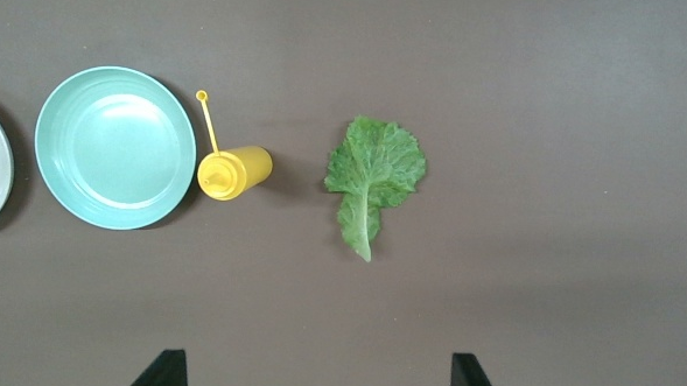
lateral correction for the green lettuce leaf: right 45 millimetres
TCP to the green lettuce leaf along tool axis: 397 millimetres
